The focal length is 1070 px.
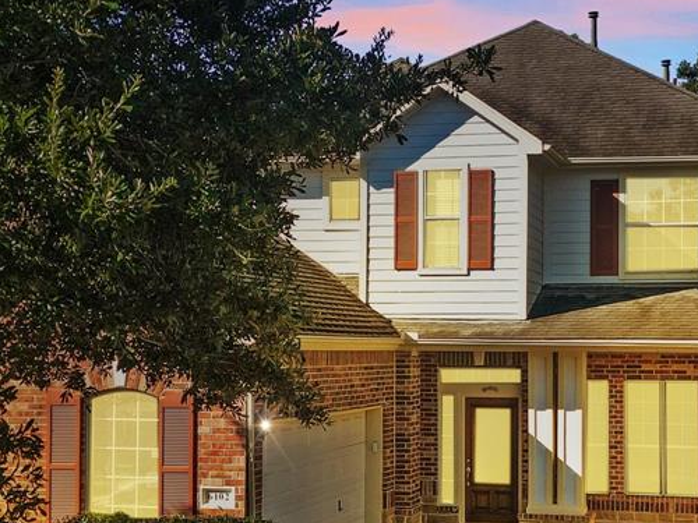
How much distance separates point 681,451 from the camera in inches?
646

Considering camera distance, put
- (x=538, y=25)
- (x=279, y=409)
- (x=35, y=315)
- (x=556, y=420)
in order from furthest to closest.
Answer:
(x=538, y=25), (x=556, y=420), (x=279, y=409), (x=35, y=315)

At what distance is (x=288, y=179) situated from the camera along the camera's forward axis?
890 centimetres

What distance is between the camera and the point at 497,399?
17.2 metres

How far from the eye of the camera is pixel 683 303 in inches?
638

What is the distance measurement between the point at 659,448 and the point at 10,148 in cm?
1278

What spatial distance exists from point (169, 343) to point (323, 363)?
18.2 ft

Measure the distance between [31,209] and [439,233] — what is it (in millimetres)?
10933

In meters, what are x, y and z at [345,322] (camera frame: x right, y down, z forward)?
(-0.04, 0.86, 14.84)

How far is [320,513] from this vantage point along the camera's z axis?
1421 cm

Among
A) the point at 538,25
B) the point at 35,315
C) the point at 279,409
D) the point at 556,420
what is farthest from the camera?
the point at 538,25

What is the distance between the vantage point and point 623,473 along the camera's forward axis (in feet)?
54.7

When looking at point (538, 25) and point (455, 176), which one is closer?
point (455, 176)

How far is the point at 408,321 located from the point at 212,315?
350 inches

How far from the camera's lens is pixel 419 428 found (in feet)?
56.0

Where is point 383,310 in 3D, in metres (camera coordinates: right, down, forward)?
(0.56, 0.79, 17.12)

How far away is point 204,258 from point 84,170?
1.44m

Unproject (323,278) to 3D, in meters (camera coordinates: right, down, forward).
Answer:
(-0.38, 0.26, 16.43)

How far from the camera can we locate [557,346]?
50.9ft

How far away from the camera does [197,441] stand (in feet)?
40.2

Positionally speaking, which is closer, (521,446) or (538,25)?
(521,446)

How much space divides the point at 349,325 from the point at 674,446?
228 inches
